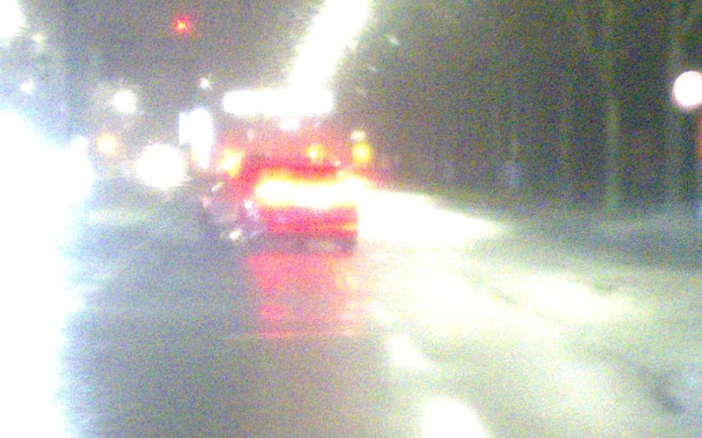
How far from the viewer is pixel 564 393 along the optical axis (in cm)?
1873

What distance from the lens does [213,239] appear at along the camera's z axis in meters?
42.3

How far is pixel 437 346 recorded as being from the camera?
22.6 meters

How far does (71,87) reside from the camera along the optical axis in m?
42.1

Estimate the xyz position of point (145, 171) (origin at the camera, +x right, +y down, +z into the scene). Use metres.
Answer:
(-3.07, -0.70, 42.32)

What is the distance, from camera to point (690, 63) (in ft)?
174

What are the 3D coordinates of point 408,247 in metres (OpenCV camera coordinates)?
(0.90, 0.46, 44.30)

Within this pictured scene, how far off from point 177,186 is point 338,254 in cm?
311

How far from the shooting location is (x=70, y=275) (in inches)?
1659

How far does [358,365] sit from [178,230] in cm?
2252

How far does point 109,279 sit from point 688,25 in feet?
50.4

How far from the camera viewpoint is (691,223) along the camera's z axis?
5307 centimetres

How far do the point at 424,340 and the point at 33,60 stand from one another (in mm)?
19892

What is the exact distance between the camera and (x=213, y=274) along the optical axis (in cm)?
4240

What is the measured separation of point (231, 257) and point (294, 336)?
1835 centimetres

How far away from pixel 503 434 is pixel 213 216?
26.7 meters

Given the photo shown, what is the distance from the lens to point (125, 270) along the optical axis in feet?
138

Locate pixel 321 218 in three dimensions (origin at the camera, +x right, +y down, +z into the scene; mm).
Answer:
(-453, -16, 44089)
